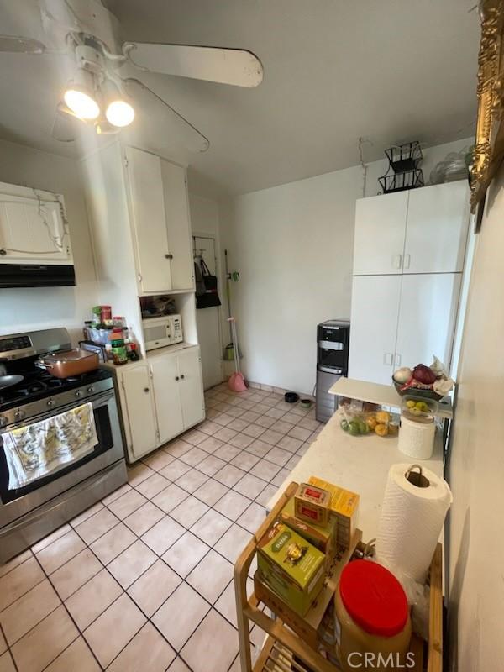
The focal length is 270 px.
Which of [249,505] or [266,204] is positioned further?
[266,204]

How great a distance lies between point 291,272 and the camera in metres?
3.12

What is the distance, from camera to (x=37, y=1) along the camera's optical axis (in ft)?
2.88

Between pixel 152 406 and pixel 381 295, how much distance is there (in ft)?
7.02

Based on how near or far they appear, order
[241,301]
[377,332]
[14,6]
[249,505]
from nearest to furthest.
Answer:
[14,6] → [249,505] → [377,332] → [241,301]

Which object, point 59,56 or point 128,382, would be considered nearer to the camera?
point 59,56

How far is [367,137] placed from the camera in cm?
199

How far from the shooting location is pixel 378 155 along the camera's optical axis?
7.57ft

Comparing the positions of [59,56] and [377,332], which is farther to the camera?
[377,332]

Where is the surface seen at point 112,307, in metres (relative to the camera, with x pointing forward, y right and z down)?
(2.38, -1.25, -0.26)

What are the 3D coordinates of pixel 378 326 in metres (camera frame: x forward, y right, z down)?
(2.22, 1.06, -0.08)

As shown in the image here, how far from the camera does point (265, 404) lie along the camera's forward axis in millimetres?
3266

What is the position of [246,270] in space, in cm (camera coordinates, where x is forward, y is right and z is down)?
(349, -7, -86)

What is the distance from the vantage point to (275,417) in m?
2.96

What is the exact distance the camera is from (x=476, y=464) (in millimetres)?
616

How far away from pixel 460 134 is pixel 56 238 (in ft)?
10.3

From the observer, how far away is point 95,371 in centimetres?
191

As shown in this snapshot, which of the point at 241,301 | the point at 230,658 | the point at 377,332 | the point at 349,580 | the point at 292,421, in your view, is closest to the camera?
the point at 349,580

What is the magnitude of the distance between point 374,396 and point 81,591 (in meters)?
1.80

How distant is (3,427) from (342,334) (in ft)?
8.15

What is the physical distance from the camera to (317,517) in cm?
66

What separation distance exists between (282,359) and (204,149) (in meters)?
2.42

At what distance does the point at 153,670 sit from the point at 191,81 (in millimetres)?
2691
